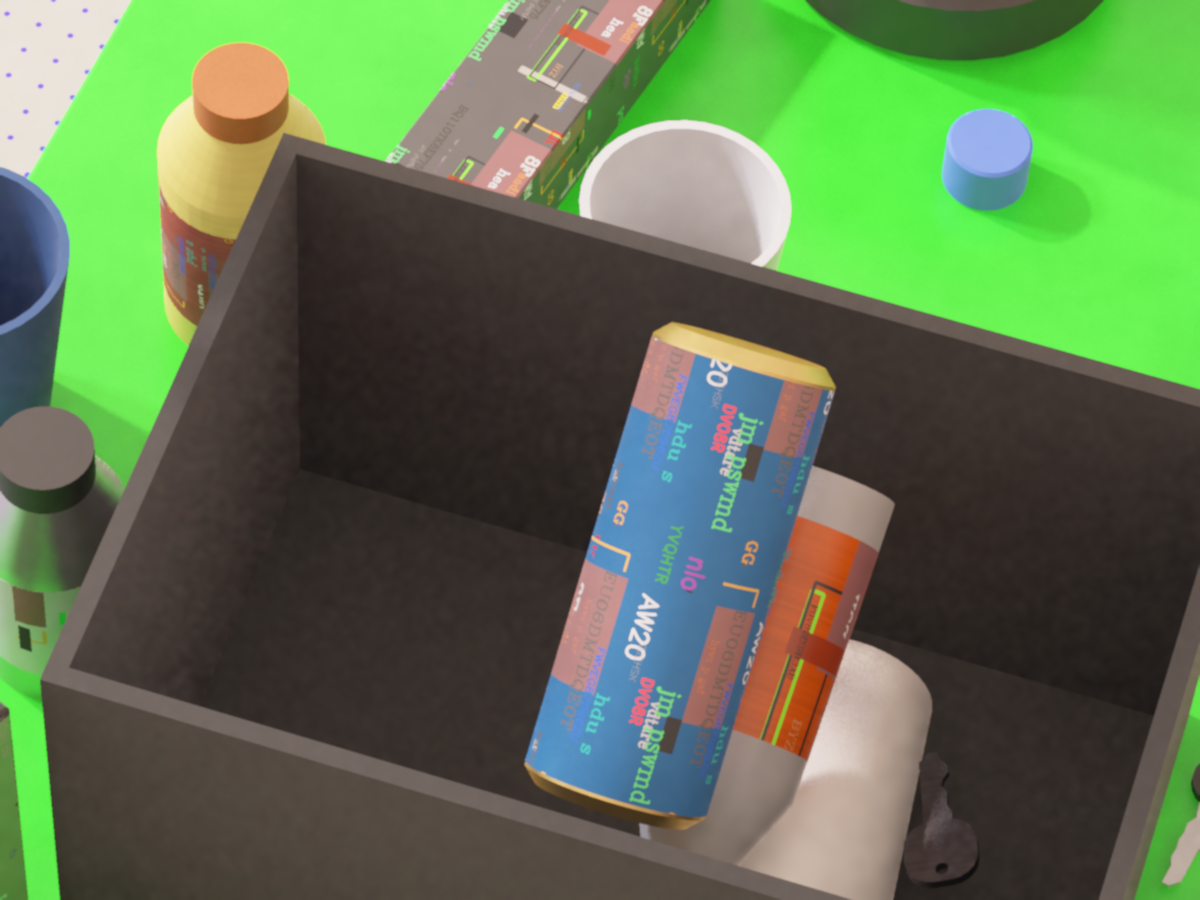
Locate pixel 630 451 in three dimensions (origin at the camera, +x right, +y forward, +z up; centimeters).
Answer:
(0.8, 144.6, 0.0)

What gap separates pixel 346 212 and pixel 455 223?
35 mm

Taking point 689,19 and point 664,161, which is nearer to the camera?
point 664,161

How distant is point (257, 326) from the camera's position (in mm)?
1556

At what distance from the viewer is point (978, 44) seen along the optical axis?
1776mm

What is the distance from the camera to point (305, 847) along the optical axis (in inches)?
57.76

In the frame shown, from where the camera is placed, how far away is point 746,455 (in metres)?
1.433

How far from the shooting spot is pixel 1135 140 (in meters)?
1.772

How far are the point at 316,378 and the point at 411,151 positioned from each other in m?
0.109

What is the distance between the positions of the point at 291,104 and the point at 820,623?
269mm

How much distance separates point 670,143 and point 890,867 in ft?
0.793

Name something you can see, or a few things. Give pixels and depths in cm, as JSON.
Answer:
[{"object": "bottle", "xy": [46, 533], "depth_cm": 156.3}, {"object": "cylinder", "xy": [987, 159], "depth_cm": 173.9}]

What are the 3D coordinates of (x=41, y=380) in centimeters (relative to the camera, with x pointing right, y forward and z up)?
(-17.6, 164.8, 2.2)

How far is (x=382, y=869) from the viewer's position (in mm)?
1464

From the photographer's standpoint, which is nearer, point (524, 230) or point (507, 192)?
point (524, 230)

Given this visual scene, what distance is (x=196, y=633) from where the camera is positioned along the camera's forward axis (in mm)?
1594

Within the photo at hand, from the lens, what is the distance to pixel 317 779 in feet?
4.704

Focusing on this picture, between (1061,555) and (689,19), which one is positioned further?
(689,19)
